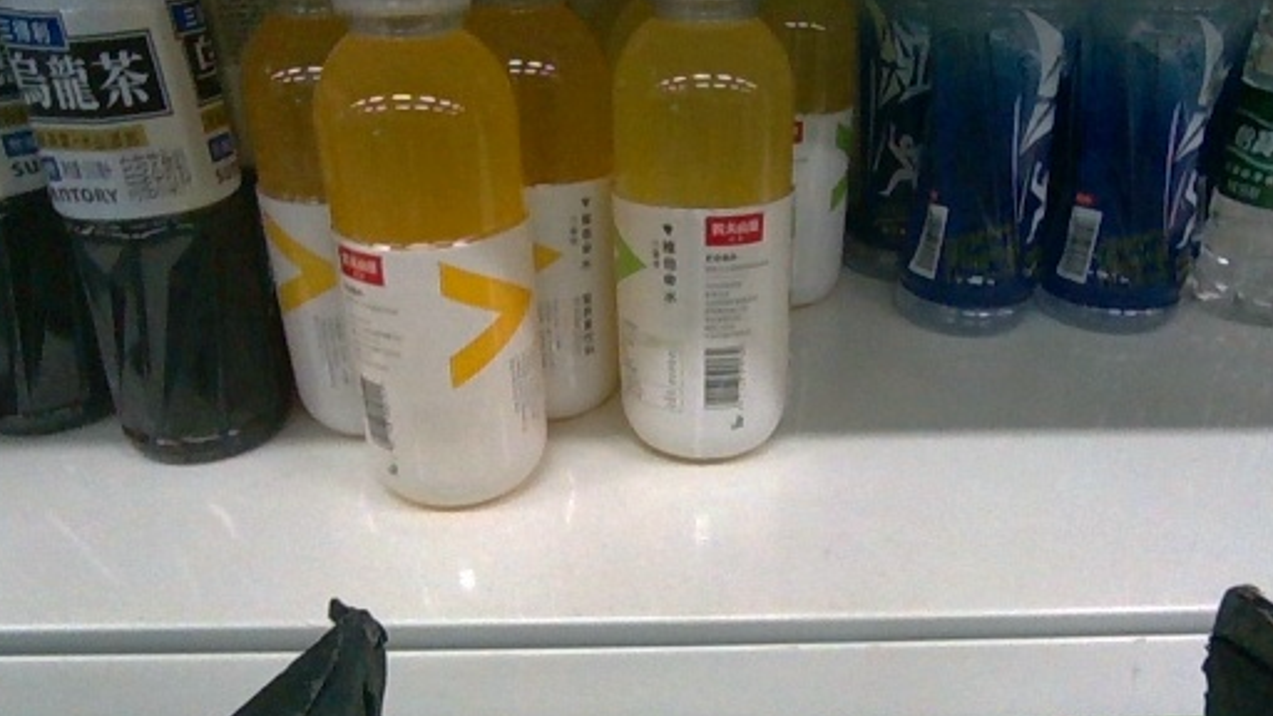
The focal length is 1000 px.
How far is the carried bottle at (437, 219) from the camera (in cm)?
30.9
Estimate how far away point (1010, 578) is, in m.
0.331
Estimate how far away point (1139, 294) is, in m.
0.479
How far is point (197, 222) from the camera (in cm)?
34.6
